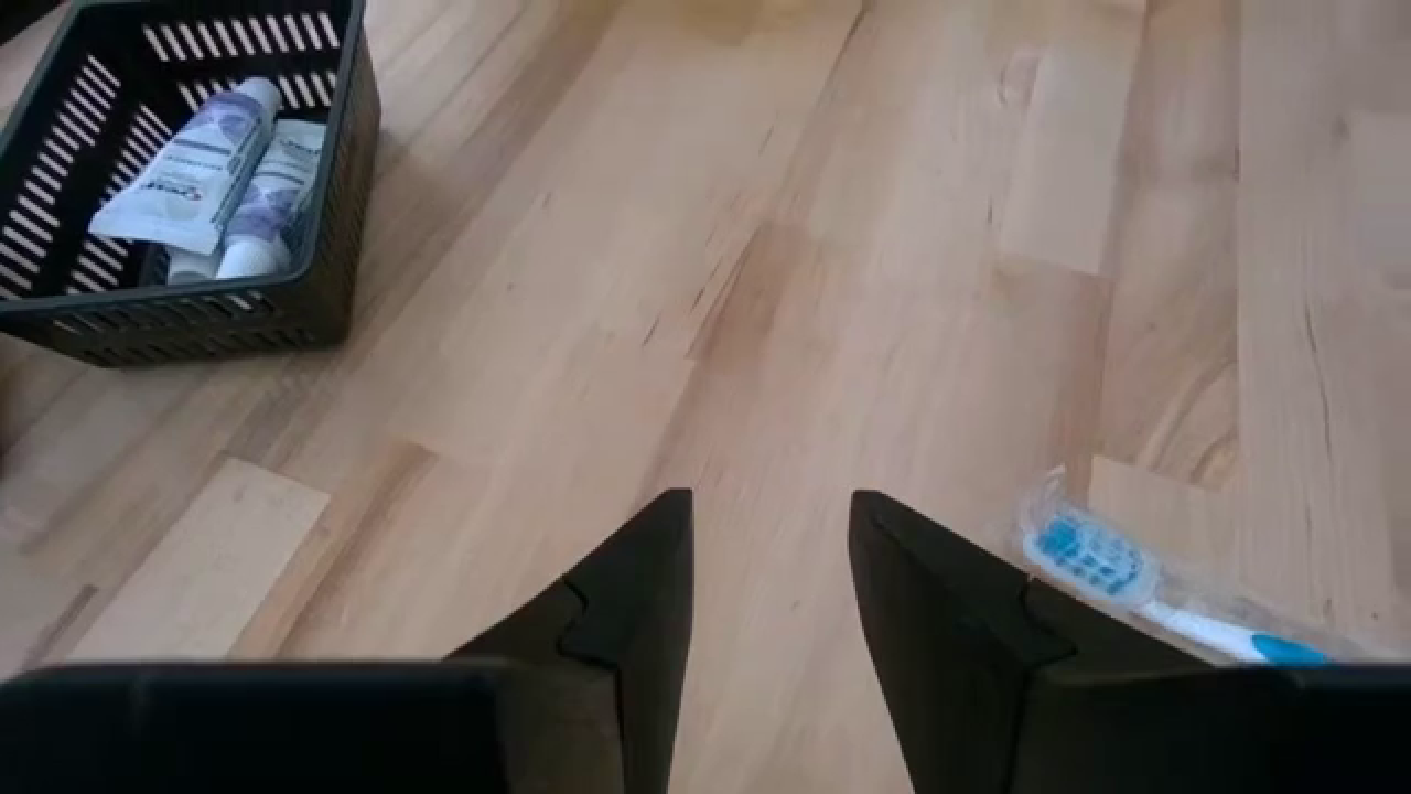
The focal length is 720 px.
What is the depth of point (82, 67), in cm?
27.0
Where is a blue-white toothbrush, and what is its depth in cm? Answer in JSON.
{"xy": [1081, 550], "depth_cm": 20.8}
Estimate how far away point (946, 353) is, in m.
0.261
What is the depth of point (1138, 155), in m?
0.313
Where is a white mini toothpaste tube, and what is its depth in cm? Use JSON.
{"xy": [173, 208], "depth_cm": 25.1}
